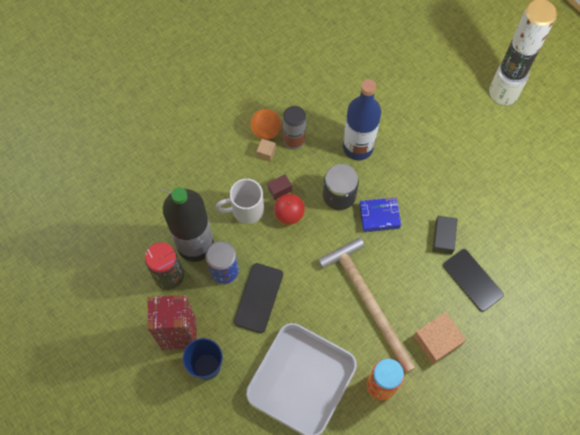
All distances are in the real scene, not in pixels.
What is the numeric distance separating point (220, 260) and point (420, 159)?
1.861 ft

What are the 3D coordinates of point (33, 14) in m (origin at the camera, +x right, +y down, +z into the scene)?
(-0.666, -0.527, 2.235)

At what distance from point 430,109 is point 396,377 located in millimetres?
717

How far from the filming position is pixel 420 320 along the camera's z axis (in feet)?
6.401

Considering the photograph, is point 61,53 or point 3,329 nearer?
point 3,329

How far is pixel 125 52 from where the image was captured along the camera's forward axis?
2195mm

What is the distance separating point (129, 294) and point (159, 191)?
261mm

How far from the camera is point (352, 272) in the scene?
1.964m

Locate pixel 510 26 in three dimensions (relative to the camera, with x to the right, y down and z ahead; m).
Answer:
(0.568, -0.491, 2.221)

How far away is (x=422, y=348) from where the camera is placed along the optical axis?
75.57 inches

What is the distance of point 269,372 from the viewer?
6.255 feet

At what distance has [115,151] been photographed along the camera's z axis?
2098mm

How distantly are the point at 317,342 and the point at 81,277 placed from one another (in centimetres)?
56.4

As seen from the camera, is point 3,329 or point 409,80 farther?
point 409,80

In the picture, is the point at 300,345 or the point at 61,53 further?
the point at 61,53

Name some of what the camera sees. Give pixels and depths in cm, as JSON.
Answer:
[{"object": "jar", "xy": [385, 379], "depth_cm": 175.8}, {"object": "phone", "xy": [473, 280], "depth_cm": 197.5}]

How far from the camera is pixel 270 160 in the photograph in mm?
2082

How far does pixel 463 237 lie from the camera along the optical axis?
6.627 feet
